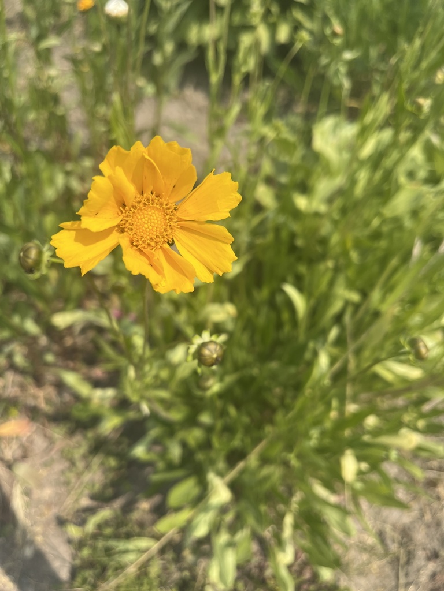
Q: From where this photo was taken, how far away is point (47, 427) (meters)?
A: 0.325 m.
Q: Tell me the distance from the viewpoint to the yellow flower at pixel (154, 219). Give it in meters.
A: 0.196 m.
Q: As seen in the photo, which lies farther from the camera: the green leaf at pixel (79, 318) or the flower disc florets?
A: The green leaf.
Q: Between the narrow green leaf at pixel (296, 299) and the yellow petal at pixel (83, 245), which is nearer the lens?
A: The yellow petal.
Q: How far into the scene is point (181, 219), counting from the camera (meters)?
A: 0.202 m.
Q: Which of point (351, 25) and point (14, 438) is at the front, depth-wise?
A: Point (14, 438).
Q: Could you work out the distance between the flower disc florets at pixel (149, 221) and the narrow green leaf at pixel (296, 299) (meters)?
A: 0.111 m.
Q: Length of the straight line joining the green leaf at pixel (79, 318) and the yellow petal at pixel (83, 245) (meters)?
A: 0.115 m.
